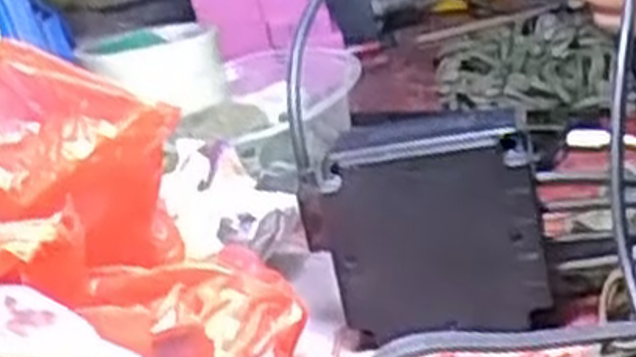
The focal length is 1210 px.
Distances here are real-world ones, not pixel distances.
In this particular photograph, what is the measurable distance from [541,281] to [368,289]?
2.59 inches

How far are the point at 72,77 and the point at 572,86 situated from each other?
368mm

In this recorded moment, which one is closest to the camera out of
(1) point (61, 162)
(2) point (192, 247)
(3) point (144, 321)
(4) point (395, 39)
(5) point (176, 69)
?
(3) point (144, 321)

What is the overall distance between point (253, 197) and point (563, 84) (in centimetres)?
25.1

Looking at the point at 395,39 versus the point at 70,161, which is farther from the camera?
the point at 395,39

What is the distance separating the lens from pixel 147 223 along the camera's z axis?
17.95 inches

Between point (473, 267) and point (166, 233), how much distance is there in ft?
0.38

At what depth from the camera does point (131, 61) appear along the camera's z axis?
68.5 cm

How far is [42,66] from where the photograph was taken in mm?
402

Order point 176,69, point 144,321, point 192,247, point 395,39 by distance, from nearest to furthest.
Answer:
point 144,321 < point 192,247 < point 176,69 < point 395,39

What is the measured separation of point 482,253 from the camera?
439 millimetres

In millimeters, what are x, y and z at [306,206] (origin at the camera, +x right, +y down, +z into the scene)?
(-4, 11, 464)

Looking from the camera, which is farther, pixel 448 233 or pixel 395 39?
pixel 395 39

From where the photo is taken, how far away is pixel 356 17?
0.91 metres

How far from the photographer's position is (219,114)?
25.98 inches

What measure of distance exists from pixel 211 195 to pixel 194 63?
201 millimetres

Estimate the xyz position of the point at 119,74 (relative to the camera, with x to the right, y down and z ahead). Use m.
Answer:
(-0.113, -0.060, 0.687)

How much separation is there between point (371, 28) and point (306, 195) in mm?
479

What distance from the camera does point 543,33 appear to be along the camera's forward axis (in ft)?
2.33

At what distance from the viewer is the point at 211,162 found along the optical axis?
0.52 metres

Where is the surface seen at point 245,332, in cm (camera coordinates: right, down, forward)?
(-2.5, 5.3, 41.5)

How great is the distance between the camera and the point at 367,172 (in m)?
0.44

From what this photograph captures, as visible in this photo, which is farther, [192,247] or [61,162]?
[192,247]
